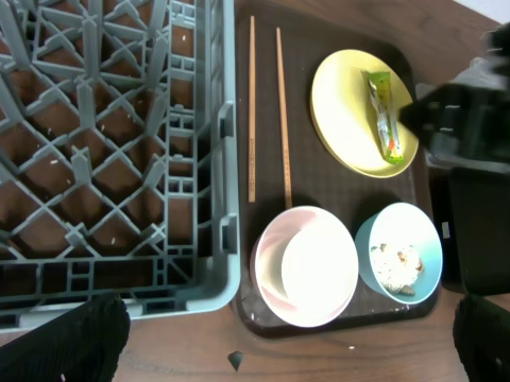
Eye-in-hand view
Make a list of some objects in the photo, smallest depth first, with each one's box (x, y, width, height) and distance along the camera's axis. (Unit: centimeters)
pink bowl: [250, 206, 108, 121], 36.5 cm
dark brown placemat: [233, 1, 205, 337], 43.2 cm
light blue cup: [355, 203, 88, 102], 45.3 cm
yellow plate: [310, 50, 109, 128], 47.2 cm

